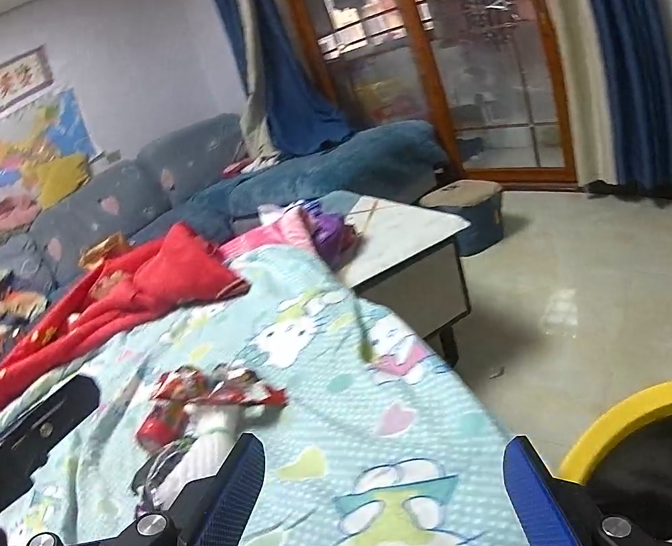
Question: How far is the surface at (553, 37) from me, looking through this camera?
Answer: Around 1.66 meters

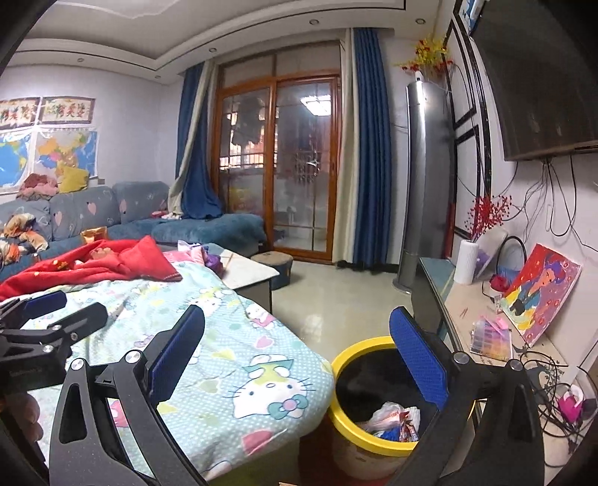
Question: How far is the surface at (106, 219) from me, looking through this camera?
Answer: Around 1.99 meters

